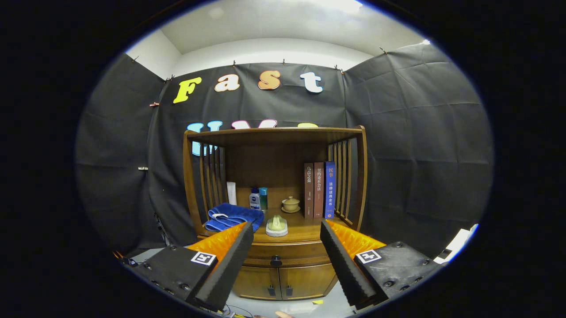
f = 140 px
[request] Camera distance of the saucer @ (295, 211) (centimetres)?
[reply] Roughly 63.2 cm.
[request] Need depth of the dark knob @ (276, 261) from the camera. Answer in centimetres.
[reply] Somewhere near 36.9 cm.
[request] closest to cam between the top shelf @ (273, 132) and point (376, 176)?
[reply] The top shelf @ (273, 132) is closer to the camera.
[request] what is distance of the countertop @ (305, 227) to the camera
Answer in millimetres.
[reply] Depth: 483 mm.
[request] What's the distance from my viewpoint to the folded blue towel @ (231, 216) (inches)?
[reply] 17.9 in.
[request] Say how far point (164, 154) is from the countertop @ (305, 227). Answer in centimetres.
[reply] Estimated: 125.2 cm.
